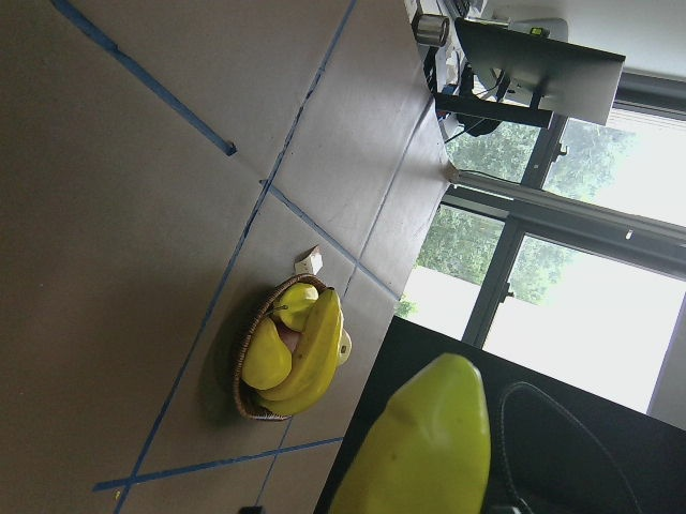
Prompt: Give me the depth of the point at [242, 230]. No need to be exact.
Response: Approx. 63 cm

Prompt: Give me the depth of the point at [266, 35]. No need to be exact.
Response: Approx. 55 cm

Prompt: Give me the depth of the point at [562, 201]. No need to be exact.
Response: Approx. 131 cm

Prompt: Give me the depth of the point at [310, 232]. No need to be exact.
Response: Approx. 79 cm

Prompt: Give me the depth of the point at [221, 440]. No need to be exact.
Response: Approx. 75 cm

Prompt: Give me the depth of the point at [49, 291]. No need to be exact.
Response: Approx. 42 cm

